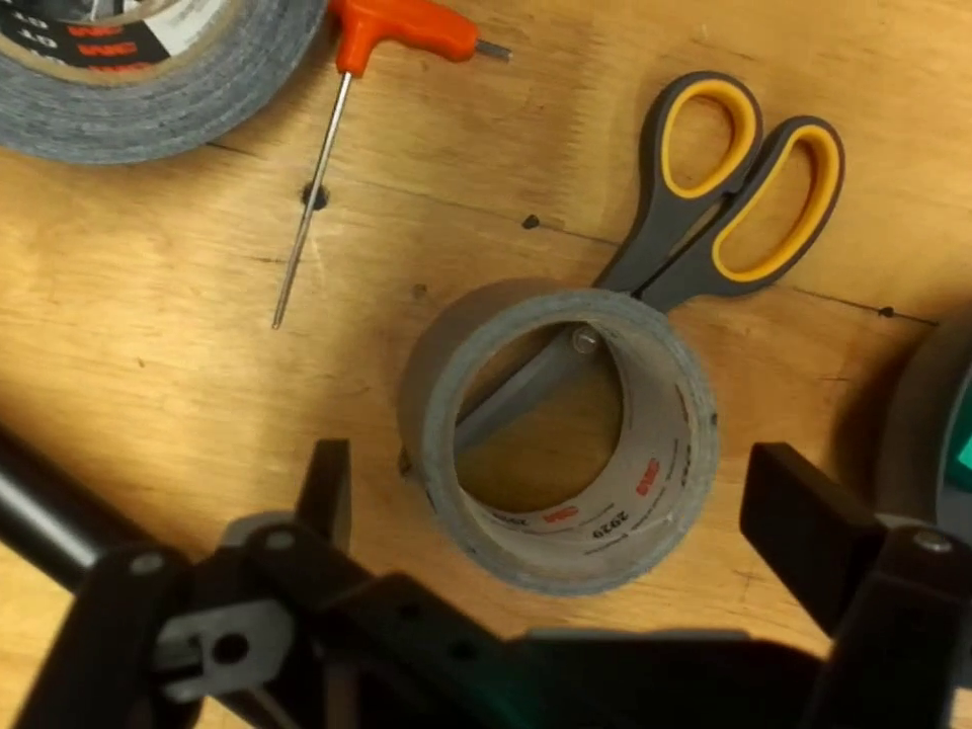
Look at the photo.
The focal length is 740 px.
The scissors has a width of 0.07 m.
